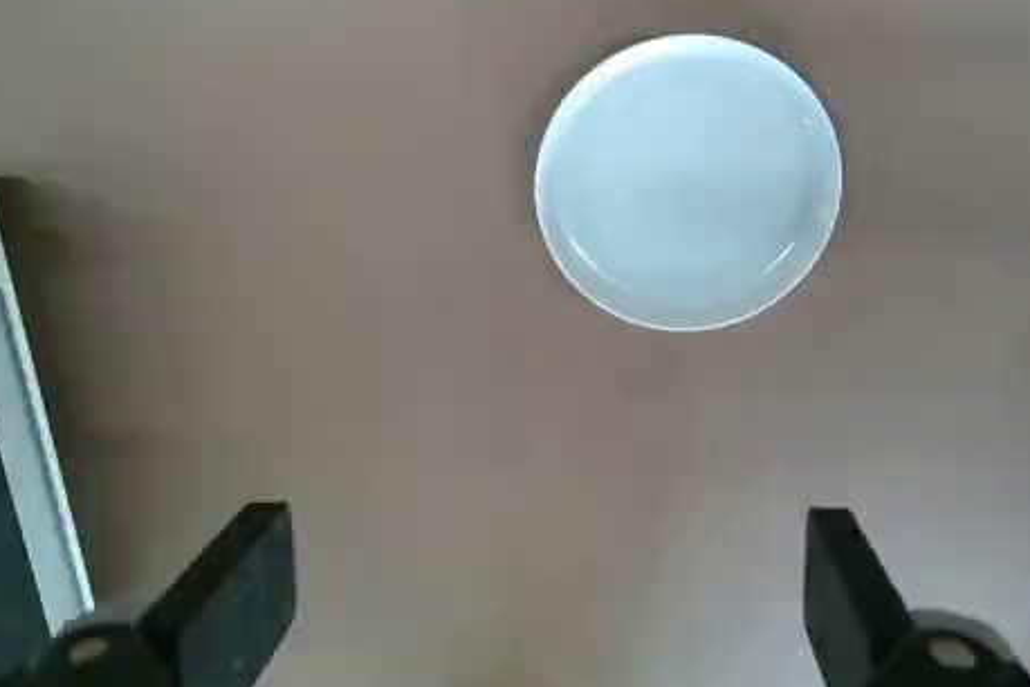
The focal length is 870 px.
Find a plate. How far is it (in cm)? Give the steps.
Pixel: (690, 158)
Edge pixels: (580, 291), (796, 75)
Size in pixels = √((796 - 580)² + (291 - 75)²) = 305 px
Real size ≈ 18.7 cm
Distance = focal length × real size / size in pixels = 870 × 18.7 / 305 = 53.3 cm
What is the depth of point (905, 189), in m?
0.553
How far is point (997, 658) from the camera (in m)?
0.096
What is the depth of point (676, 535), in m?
0.636
